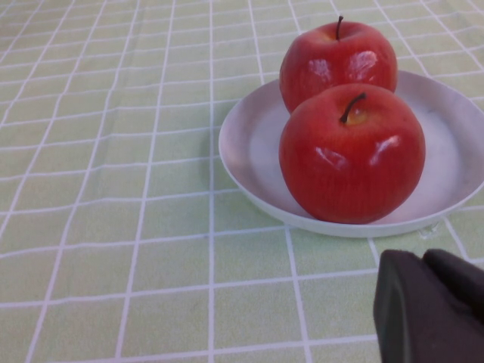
If the red apple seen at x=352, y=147 were knocked straight sideways toward the farther of the photo's left and right edges, which edge would it head for, right or left? Return JSON.
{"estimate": "left"}
For the red apple to be kept by the crop, which half of the frame should be trimmed off, right or left? Return JSON.
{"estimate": "left"}
